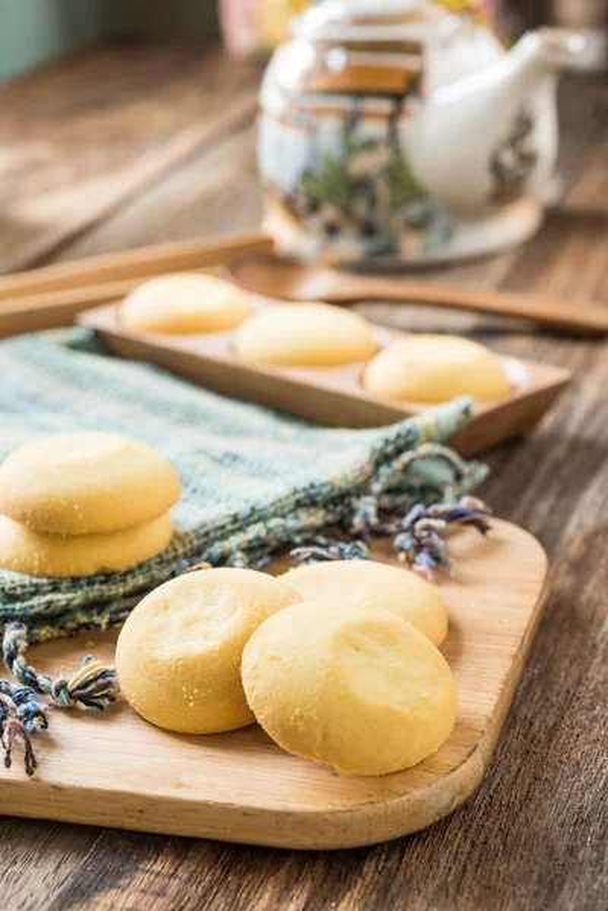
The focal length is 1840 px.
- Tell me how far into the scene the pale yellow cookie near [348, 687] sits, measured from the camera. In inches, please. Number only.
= 18.0
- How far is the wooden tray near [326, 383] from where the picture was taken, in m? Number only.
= 0.632
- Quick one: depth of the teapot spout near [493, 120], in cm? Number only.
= 76.4
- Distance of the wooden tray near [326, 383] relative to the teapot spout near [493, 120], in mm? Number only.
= 188
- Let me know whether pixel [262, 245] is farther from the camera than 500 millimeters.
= Yes
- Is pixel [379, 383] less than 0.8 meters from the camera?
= Yes
